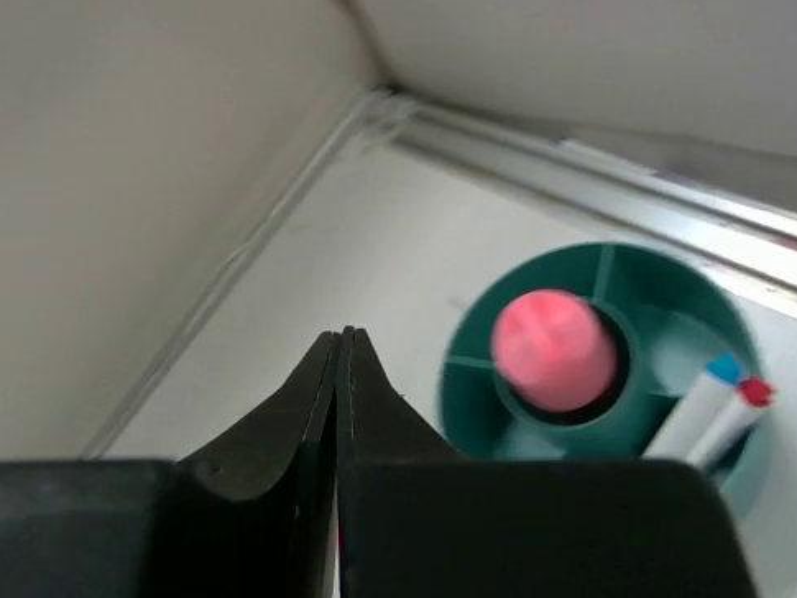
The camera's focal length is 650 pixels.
- Without touching the camera, which way should the blue cap at (723, 367) be moved sideways so that it's centred horizontally in the frame? Answer in JSON.
- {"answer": "left"}
- Would the gripper need to travel left to come in line with the round teal organizer at (669, 317), which stays still? Answer in JSON.
- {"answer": false}
